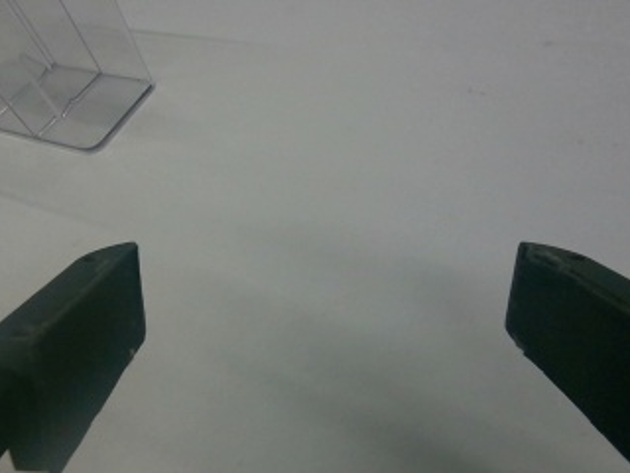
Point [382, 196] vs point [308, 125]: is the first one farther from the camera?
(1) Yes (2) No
2
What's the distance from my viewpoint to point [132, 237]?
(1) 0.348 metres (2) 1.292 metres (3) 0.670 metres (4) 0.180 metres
4
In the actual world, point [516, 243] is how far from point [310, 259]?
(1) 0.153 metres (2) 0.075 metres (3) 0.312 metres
2
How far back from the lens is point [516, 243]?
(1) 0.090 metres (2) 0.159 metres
2
